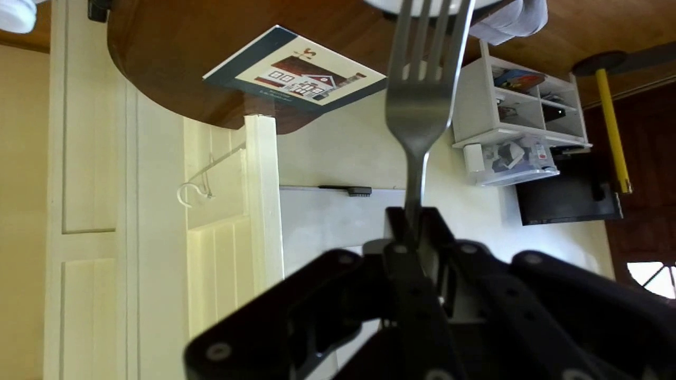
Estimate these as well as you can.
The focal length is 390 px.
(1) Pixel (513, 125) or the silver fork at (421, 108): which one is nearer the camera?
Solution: the silver fork at (421, 108)
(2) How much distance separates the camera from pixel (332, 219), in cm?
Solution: 207 cm
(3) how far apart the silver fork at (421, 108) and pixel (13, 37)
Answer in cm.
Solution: 253 cm
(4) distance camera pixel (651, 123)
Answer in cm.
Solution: 335 cm
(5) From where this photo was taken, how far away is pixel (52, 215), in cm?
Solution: 132 cm
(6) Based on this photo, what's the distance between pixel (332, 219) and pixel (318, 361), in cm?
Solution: 196 cm
